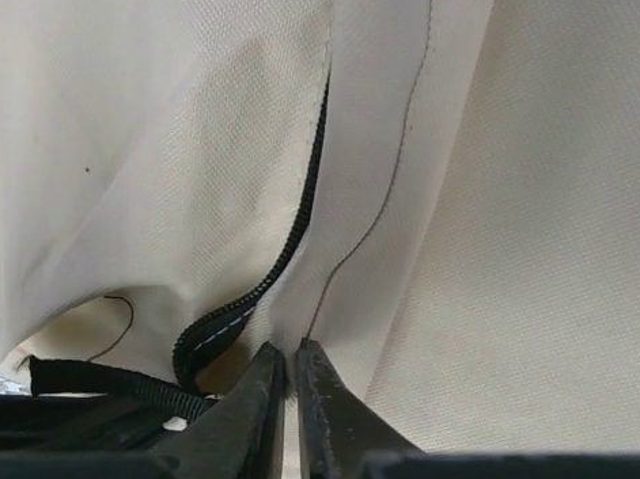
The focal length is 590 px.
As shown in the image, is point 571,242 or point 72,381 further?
point 72,381

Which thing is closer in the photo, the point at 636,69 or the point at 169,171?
the point at 636,69

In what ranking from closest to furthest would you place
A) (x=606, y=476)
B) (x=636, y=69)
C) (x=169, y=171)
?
(x=606, y=476)
(x=636, y=69)
(x=169, y=171)

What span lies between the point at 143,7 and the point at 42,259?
83 mm

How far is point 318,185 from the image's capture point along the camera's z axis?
0.459 feet

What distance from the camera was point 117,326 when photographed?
17.3cm

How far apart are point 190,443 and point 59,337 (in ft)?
0.388

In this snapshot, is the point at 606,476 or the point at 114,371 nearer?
the point at 606,476

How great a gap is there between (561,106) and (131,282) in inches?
4.63

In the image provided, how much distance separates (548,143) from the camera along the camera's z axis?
137 millimetres

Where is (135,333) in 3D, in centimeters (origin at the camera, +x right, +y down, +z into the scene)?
(-5.5, 2.8, 17.1)

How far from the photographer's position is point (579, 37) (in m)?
0.131

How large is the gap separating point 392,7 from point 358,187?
1.54 inches

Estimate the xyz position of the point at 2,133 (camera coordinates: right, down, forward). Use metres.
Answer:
(-0.103, -0.034, 0.188)

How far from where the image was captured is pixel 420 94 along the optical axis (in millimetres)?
134

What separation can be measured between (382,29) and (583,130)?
0.050 metres

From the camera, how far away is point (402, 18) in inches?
5.04

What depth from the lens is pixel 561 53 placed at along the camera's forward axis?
0.133 meters

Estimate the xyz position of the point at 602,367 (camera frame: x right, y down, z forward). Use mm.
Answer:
(68, 31, 142)

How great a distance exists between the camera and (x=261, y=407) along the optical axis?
0.314ft

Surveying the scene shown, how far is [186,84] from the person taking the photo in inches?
5.60

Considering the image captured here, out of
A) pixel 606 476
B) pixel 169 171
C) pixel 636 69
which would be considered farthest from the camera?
pixel 169 171

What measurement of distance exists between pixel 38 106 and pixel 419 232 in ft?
0.391
